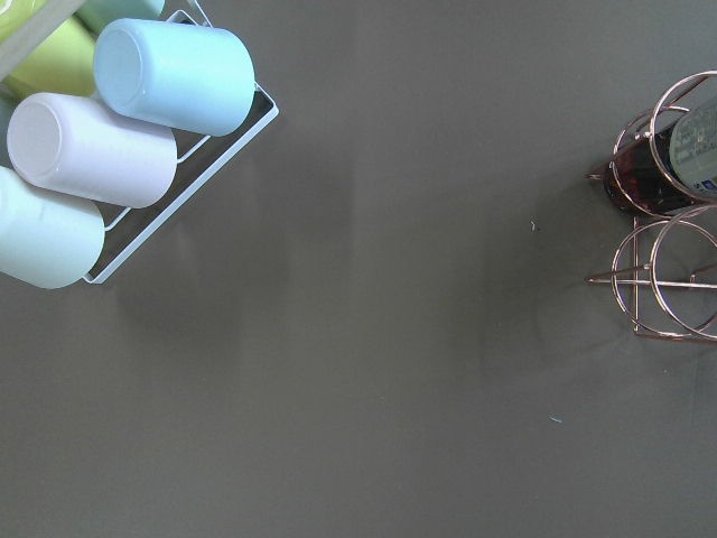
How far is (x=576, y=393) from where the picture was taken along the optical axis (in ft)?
1.439

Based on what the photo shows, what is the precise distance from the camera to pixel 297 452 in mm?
449

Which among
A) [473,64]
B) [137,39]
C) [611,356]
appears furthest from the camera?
[473,64]

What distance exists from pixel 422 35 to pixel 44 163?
0.330 meters

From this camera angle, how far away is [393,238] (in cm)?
45.9

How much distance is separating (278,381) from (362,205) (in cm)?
17.1

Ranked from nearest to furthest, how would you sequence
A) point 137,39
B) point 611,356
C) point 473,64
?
1. point 137,39
2. point 611,356
3. point 473,64

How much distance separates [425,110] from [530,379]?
0.828ft

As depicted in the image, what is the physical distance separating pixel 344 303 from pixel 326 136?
152mm

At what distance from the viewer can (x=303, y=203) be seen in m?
0.467

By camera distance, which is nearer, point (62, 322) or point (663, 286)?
point (663, 286)

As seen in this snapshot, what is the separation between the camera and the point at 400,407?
1.465 feet

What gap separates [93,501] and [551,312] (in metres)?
0.432

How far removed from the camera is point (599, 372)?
0.439 meters

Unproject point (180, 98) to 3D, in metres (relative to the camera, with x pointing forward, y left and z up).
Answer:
(0.338, 0.116, 0.113)

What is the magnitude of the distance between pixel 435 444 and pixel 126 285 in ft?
1.009

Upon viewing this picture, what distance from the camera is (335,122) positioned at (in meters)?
0.472

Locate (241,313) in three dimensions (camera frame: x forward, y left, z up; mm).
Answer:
(462, 104, -37)

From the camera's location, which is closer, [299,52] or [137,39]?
[137,39]

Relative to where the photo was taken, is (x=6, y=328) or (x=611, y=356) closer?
(x=611, y=356)

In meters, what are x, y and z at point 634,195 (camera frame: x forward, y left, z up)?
(0.393, -0.208, 0.058)

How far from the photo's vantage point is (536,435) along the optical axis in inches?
17.23

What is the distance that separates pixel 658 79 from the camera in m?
0.457
